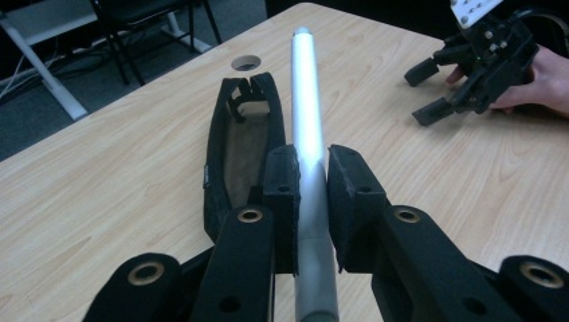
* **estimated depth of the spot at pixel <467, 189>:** 0.30 meters
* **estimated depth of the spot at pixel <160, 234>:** 0.29 meters
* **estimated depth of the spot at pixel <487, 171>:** 0.31 meters
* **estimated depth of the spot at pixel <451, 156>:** 0.33 meters
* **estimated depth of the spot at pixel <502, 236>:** 0.26 meters
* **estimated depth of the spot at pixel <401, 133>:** 0.36 meters
